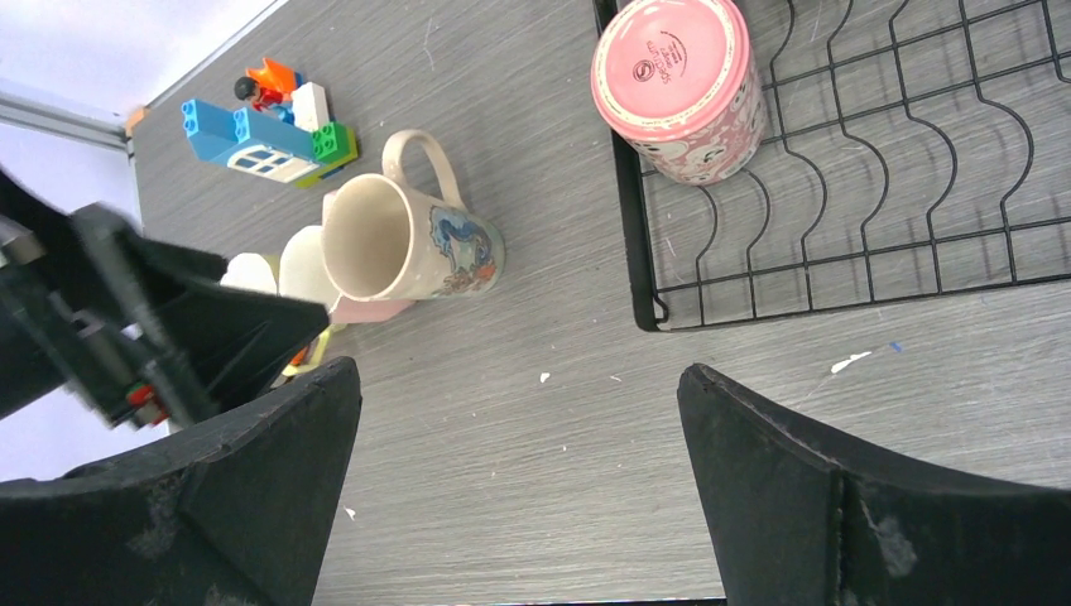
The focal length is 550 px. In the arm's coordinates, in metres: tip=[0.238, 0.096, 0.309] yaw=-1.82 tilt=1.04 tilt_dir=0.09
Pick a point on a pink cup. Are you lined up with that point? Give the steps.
Pink cup: at (675, 76)
Spot straight below the gripper: (718, 359)
Error right in the picture ≈ 0.008 m, after correcting for the viewing angle (in raw pixels, the point is left of the landing spot)
Error up in the picture ≈ 0.153 m
Picture right, in the arm's axes = (cos(yaw), sin(yaw)) = (cos(-1.82), sin(-1.82)) = (-0.247, -0.969)
Picture up, in the arm's axes = (-sin(yaw), cos(yaw)) = (0.969, -0.247)
Move = error right * picture right + error up * picture up = 0.008 * (-0.247, -0.969) + 0.153 * (0.969, -0.247) = (0.146, -0.046) m
New position = tip + move = (0.238, 0.096) + (0.146, -0.046) = (0.384, 0.050) m
Distance to move = sqrt(0.146^2 + (-0.046)^2) = 0.153 m
Lined up (within 0.02 m)? 0.153 >= 0.02, so no
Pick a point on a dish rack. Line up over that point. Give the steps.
Dish rack: at (894, 202)
Spot straight below the gripper: (718, 359)
Error right in the picture ≈ 0.116 m
Error up in the picture ≈ 0.105 m
Picture right, in the arm's axes = (cos(yaw), sin(yaw)) = (cos(-1.82), sin(-1.82)) = (-0.247, -0.969)
Picture up, in the arm's axes = (-sin(yaw), cos(yaw)) = (0.969, -0.247)
Move = error right * picture right + error up * picture up = 0.116 * (-0.247, -0.969) + 0.105 * (0.969, -0.247) = (0.073, -0.138) m
New position = tip + move = (0.238, 0.096) + (0.073, -0.138) = (0.311, -0.042) m
Distance to move = sqrt(0.073^2 + (-0.138)^2) = 0.156 m
Already lined up (within 0.02 m)? 0.156 >= 0.02, so no
